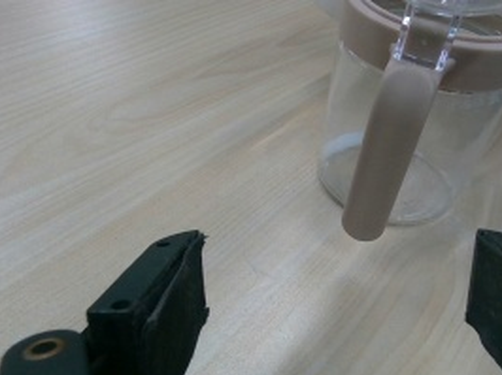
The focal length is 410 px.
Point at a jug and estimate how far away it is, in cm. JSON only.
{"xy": [436, 53], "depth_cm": 13.0}
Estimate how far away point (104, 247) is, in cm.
17.8
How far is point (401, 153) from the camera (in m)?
0.14
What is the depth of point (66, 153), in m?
0.22
